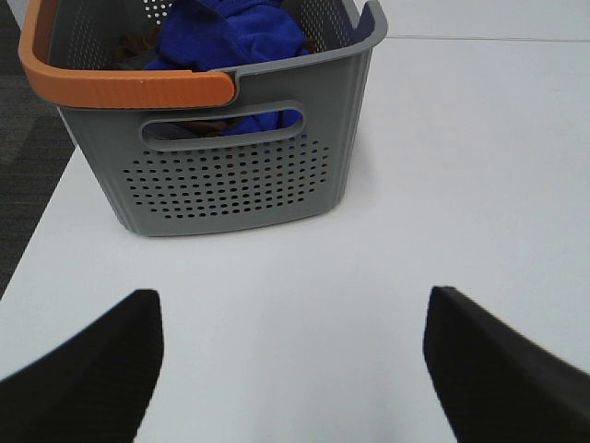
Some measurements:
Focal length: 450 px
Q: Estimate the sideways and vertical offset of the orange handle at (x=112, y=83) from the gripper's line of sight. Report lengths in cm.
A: left: 11.2, then up: 3.9
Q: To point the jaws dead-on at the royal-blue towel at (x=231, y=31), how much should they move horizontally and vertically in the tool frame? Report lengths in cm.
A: left: 5.7, then up: 6.8
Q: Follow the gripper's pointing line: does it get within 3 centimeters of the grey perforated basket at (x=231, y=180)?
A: No
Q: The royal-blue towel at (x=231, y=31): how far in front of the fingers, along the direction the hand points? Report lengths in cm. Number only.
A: 39.6
